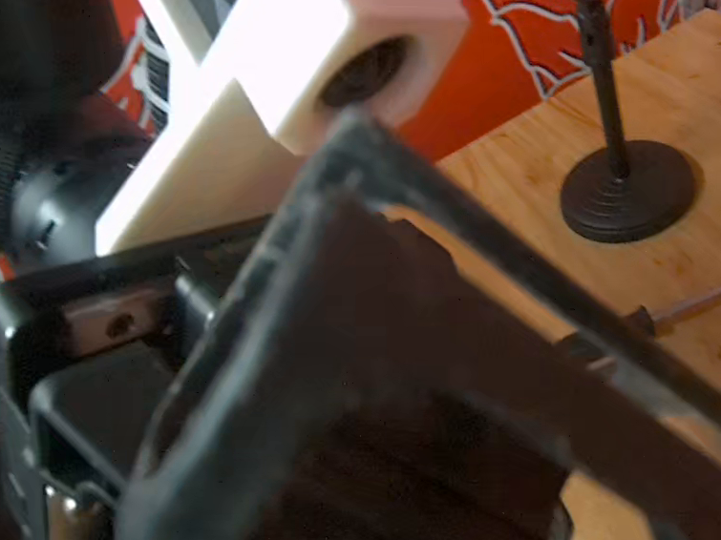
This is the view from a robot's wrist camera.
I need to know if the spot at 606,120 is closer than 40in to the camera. yep
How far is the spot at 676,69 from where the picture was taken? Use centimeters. 65.3cm
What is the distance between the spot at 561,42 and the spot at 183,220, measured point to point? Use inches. 27.2in
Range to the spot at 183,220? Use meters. 0.154m
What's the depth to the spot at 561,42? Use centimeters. 73.8cm
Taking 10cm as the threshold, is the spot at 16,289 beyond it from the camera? yep
